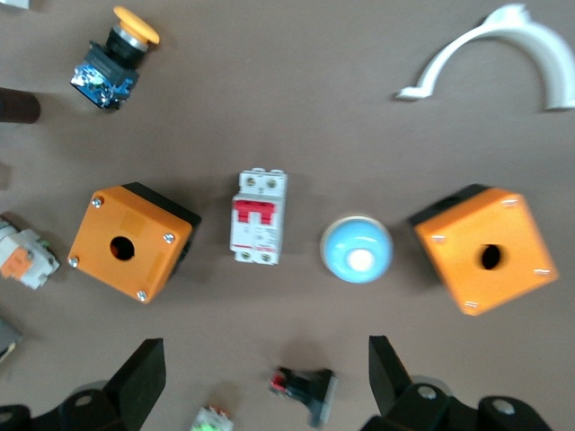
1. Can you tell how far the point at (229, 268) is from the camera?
0.352 metres
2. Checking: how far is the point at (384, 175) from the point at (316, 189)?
0.064 metres
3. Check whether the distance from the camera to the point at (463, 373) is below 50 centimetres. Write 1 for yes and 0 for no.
1
